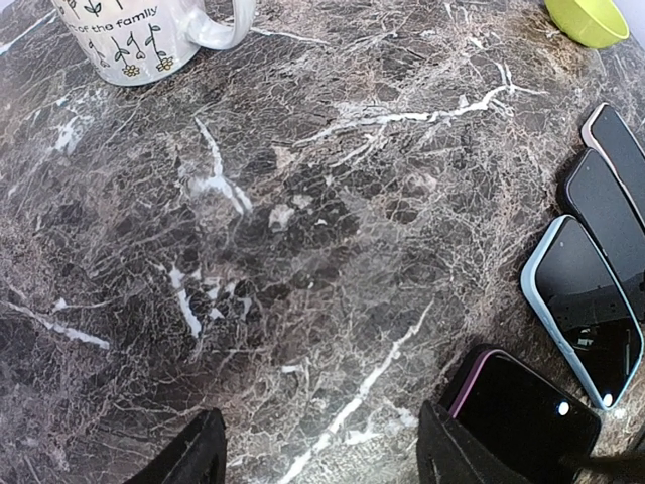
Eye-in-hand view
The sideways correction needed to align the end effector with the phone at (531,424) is 0.13 m right.
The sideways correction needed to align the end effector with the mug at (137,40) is 0.10 m left.
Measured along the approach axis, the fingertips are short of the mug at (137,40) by 0.12 m.
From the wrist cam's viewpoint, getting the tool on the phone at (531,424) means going down.
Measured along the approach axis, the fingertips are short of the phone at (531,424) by 0.04 m.
